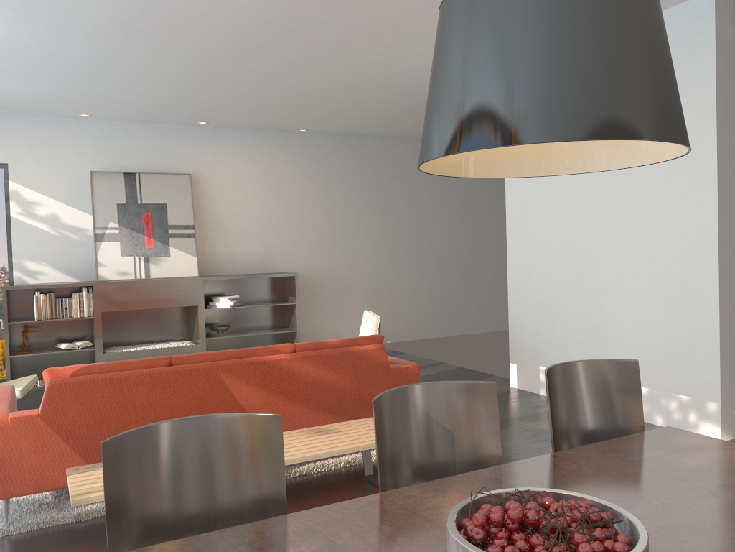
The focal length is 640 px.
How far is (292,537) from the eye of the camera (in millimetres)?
1589

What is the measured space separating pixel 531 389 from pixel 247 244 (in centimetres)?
441

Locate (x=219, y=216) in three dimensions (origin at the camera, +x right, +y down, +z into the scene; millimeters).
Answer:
(-1999, -724, 8585)

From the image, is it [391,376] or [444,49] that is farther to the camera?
[391,376]

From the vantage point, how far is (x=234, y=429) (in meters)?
1.83

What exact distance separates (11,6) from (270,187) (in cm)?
477

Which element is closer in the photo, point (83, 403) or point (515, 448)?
point (83, 403)

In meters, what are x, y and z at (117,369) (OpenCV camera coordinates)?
(-1.39, 0.55, 3.53)

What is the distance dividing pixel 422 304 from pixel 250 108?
4215mm

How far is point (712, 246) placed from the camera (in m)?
4.49

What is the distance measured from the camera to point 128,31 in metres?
4.84

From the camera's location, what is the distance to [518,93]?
3.79 ft

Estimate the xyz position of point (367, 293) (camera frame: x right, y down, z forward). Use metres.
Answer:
(-0.01, 0.35, 9.64)

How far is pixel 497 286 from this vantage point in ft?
35.4

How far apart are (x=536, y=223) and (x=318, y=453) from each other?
3548mm

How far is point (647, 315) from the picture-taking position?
4987mm

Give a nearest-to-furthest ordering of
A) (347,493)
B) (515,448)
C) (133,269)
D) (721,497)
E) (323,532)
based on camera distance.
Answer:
(323,532)
(721,497)
(347,493)
(515,448)
(133,269)

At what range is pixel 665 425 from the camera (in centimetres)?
488

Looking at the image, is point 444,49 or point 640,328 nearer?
point 444,49

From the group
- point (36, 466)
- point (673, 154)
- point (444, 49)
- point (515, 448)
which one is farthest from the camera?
point (515, 448)

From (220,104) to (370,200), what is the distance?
305 centimetres

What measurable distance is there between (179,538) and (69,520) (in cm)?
213

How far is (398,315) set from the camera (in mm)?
9894
